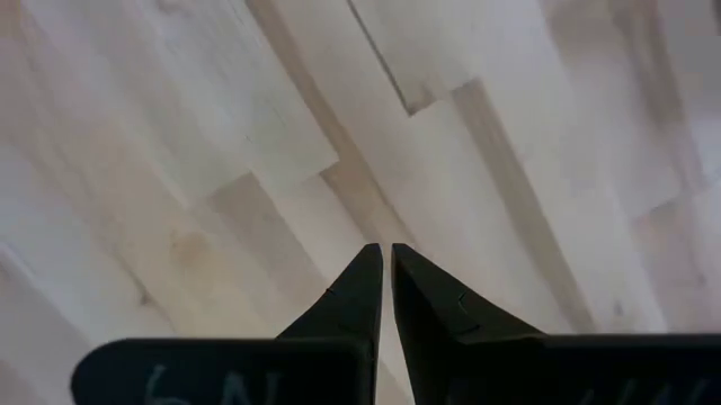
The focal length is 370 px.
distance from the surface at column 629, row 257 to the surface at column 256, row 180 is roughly 9.2in
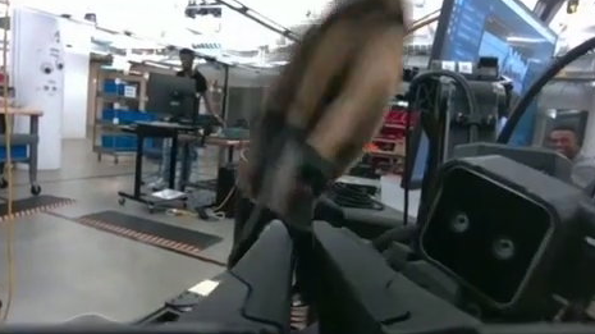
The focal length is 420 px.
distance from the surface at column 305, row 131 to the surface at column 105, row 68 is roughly 237.4in
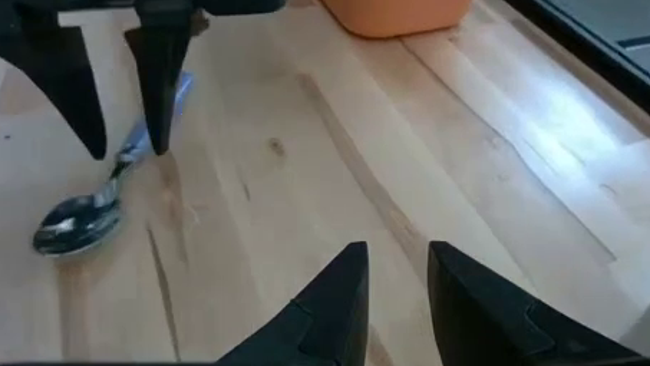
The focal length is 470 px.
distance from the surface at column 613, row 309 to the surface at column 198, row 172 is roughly 9.5in
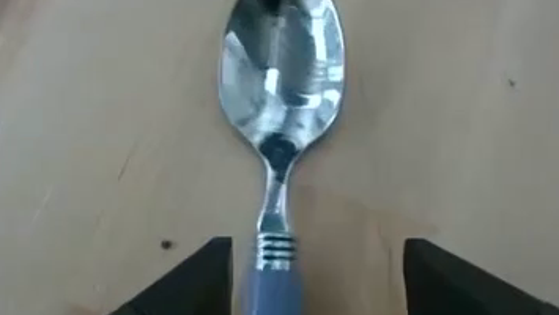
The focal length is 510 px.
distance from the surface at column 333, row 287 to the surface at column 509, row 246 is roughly 1.8in
